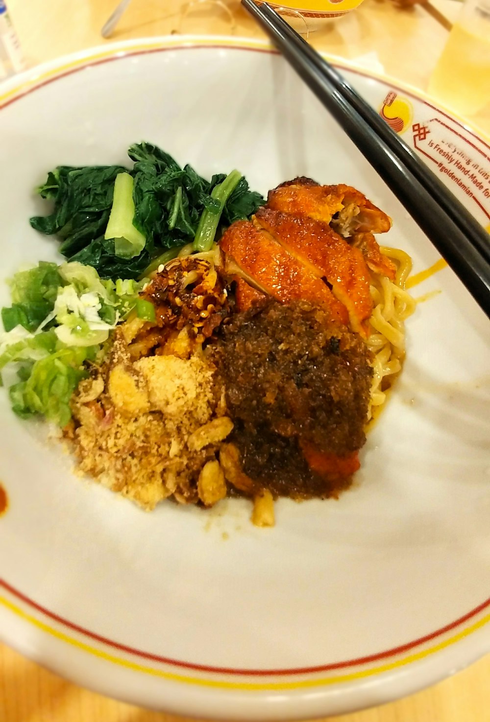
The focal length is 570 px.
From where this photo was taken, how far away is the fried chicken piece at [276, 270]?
Close to 201 mm.

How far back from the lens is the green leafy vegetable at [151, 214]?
The depth is 222 mm.

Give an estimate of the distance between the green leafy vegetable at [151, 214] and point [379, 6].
About 201 mm.

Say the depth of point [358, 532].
Looks like 175 mm.

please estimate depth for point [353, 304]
203 mm from the camera.

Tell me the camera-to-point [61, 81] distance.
208 mm.

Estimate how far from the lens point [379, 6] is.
315 mm, roughly.

